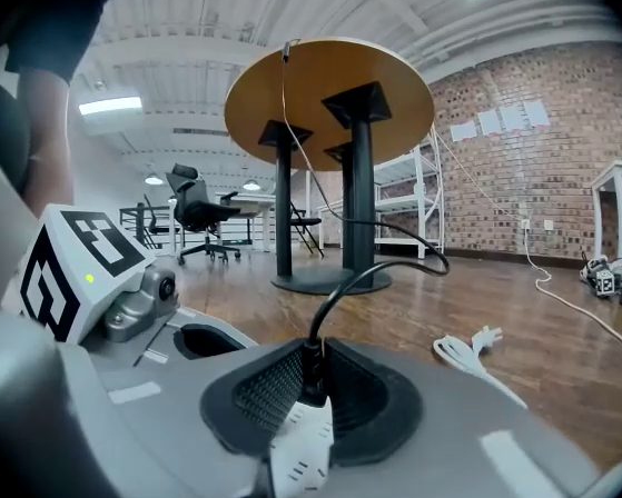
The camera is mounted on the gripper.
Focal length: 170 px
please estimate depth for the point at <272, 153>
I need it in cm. 90.5 centimetres
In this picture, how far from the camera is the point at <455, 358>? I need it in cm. 15.1 centimetres
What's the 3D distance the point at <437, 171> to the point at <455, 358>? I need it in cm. 202.1 centimetres
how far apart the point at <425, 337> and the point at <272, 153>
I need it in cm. 106.9 centimetres
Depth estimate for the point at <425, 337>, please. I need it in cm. 24.0 centimetres
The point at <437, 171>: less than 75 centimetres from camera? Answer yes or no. no
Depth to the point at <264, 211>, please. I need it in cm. 225.5 centimetres
